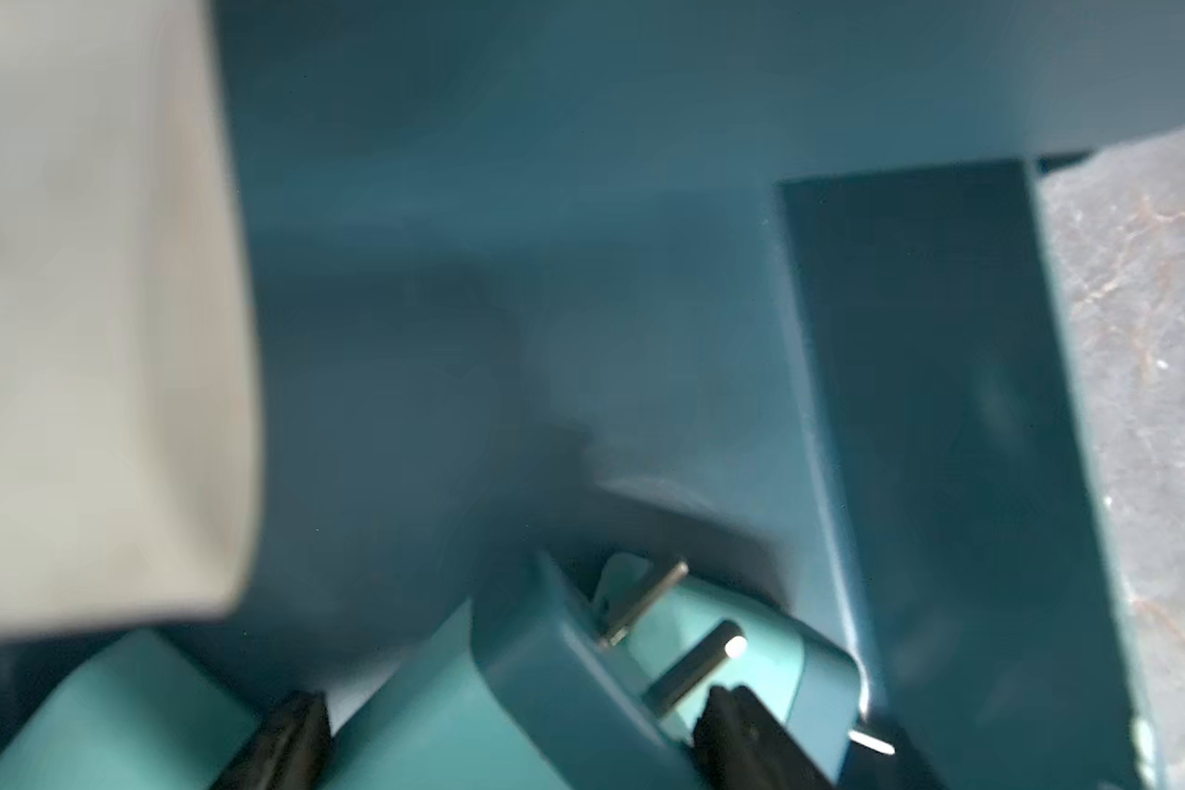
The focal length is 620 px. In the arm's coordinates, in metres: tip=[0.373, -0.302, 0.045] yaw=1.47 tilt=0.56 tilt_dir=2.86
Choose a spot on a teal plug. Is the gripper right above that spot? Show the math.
Teal plug: pixel (498, 744)
Where the gripper would land: (513, 715)
Error right in the picture ~ -0.004 m
Error up in the picture ~ 0.006 m (measured parallel to the ground, though from here the point appears below the landing spot)
Picture right, in the arm's axes = (cos(yaw), sin(yaw)) = (cos(1.47), sin(1.47)) = (0.101, 0.995)
Picture up, in the arm's axes = (-sin(yaw), cos(yaw)) = (-0.995, 0.101)
Move = error right * picture right + error up * picture up = -0.004 * (0.101, 0.995) + 0.006 * (-0.995, 0.101) = (-0.006, -0.003) m
New position = tip + move = (0.373, -0.302) + (-0.006, -0.003) = (0.367, -0.305) m
Length of the move = sqrt((-0.006)**2 + (-0.003)**2) = 0.007 m
Lined up (within 0.02 m)? 0.007 < 0.02, so yes
